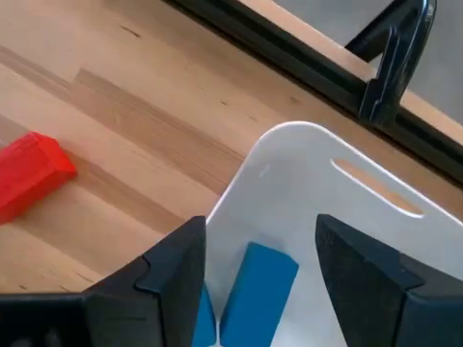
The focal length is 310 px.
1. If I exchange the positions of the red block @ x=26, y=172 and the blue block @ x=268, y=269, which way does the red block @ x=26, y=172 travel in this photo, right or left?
right
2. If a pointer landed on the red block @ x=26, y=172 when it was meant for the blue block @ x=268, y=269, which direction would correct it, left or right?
right
